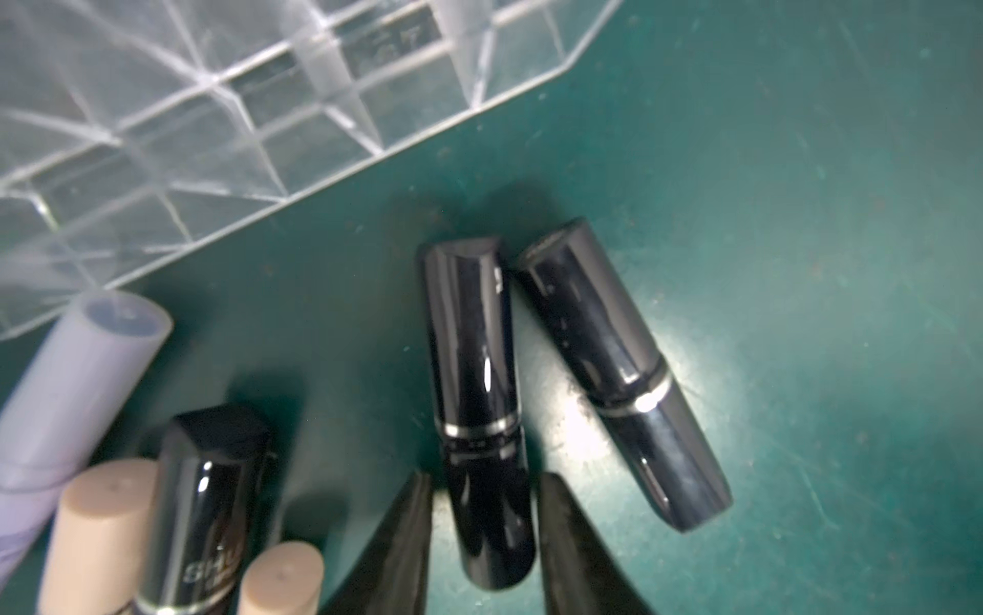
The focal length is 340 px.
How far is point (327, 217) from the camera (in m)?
0.082
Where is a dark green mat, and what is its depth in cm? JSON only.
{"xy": [798, 266], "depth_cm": 9.2}
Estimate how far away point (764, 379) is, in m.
0.097
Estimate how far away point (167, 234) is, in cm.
7.9
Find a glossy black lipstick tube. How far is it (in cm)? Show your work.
Location: (470, 340)
Edges: (434, 419), (519, 410)
Apparent size = √((519 - 434)² + (419 - 410)²) = 85 px
Real size ≈ 1.9 cm
Depth = focal length × real size / apparent size = 340 × 1.9 / 85 = 7.6 cm
